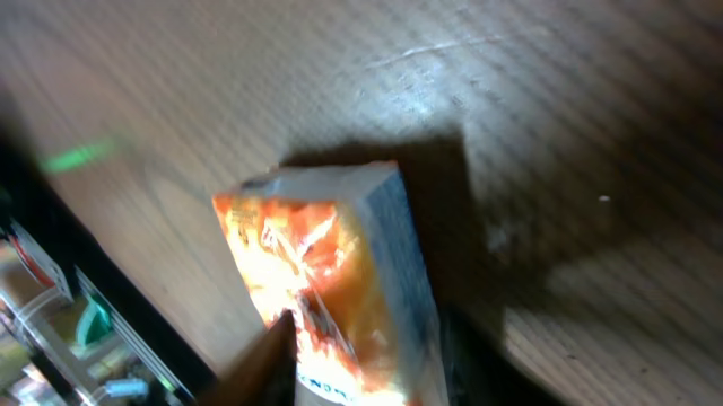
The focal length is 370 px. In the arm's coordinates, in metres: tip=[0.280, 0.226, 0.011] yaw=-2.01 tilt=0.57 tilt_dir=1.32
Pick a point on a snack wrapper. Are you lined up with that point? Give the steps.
Snack wrapper: at (318, 226)
Where the gripper would land: (357, 335)
Error right in the picture: about -0.007 m
Error up in the picture: about 0.034 m
Picture right, in the arm's axes = (cos(yaw), sin(yaw)) = (cos(-2.01), sin(-2.01)) = (-0.425, -0.905)
Picture up, in the arm's axes = (-sin(yaw), cos(yaw)) = (0.905, -0.425)
Move = error right * picture right + error up * picture up = -0.007 * (-0.425, -0.905) + 0.034 * (0.905, -0.425) = (0.034, -0.008) m
Target = tip + move = (0.280, 0.226) + (0.034, -0.008) = (0.314, 0.218) m
Distance to move = sqrt(0.034^2 + (-0.008)^2) = 0.035 m
Lined up (within 0.02 m)? 0.035 >= 0.02, so no
